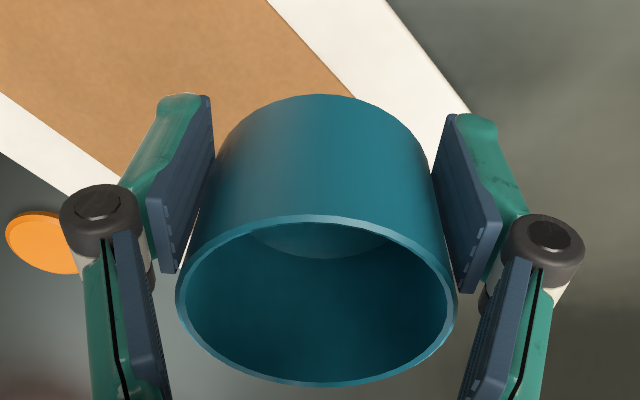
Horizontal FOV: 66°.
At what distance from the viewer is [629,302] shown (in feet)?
1.644

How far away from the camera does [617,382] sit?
0.602 m

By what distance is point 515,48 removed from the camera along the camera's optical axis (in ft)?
1.084

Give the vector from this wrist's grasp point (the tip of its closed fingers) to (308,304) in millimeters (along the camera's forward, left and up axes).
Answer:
(26, 5, -45)

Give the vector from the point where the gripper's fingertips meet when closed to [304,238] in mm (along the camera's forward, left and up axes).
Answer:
(36, 7, -24)

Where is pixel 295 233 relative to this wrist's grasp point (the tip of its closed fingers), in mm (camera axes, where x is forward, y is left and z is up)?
(34, 10, -22)

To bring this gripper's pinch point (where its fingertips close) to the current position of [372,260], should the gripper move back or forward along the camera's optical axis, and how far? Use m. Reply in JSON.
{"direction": "forward", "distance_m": 0.034}

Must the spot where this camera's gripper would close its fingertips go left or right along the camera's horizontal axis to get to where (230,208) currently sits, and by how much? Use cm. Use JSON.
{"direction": "left", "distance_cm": 2.1}

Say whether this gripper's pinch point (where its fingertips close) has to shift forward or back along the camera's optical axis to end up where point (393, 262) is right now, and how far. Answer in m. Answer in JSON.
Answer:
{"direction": "forward", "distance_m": 0.026}

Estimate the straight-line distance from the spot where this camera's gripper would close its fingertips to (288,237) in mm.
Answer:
44

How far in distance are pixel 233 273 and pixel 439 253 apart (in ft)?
0.229

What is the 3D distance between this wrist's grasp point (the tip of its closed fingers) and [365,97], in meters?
0.223

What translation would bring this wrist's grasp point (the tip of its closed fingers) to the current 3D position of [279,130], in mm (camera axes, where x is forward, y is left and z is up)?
(-12, 11, 7)

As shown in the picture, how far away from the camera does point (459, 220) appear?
0.392 feet

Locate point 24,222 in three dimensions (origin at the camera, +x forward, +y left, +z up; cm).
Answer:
(44.0, 26.2, -2.0)

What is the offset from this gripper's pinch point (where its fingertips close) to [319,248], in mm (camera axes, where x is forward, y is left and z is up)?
(39, 2, -28)

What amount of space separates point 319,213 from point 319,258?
8.0 centimetres

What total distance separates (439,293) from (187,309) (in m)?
0.063

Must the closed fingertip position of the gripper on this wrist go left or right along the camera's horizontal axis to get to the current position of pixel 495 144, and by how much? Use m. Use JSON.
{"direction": "right", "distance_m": 0.043}

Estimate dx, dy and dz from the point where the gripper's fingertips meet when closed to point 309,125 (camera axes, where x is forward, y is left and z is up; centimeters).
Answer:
(-1.3, 0.4, 0.8)
